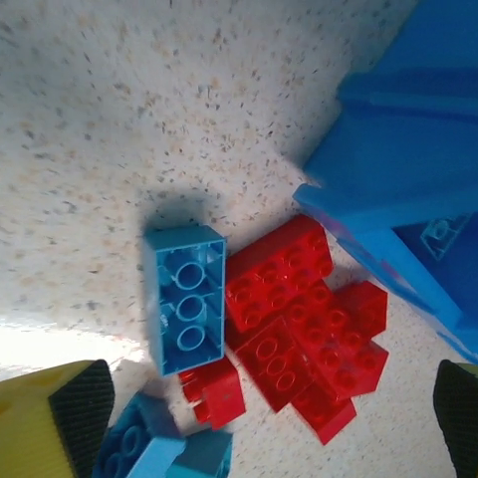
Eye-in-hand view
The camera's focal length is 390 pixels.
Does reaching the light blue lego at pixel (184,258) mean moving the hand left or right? Left
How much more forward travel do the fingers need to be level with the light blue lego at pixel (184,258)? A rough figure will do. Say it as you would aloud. Seven centimetres
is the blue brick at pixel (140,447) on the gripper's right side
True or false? False
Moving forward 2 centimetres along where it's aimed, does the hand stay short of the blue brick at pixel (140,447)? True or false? True
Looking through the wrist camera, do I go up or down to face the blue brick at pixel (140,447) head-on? Down
